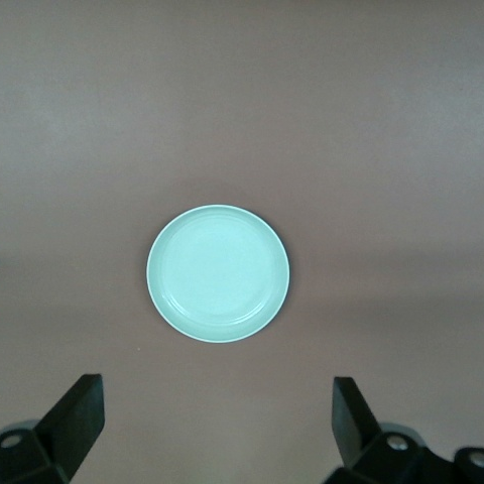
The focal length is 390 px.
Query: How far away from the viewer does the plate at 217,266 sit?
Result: Approximately 561 mm.
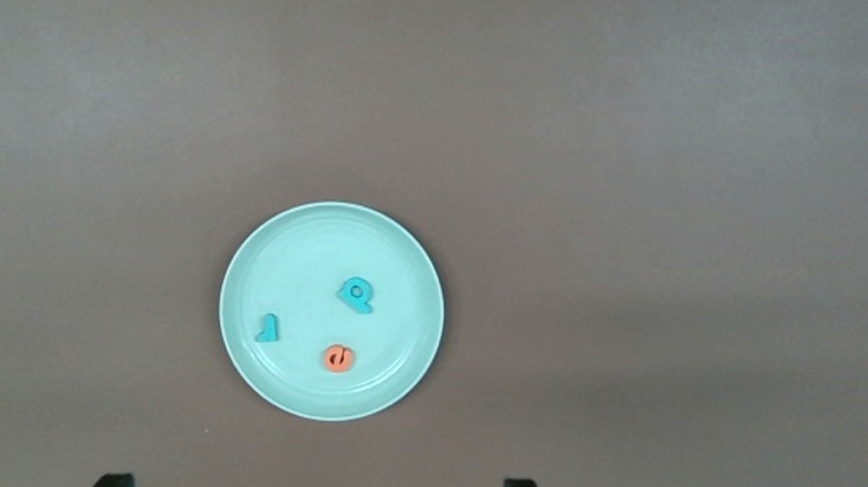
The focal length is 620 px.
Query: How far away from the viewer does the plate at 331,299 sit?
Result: Approximately 568 mm.
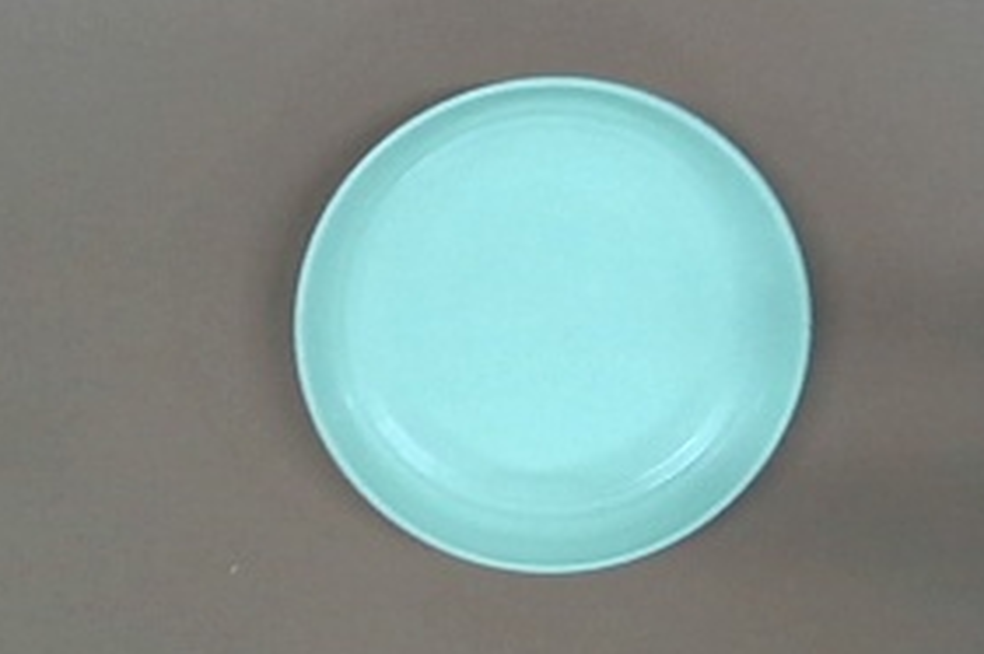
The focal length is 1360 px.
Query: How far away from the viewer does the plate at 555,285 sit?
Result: Approximately 539 mm.
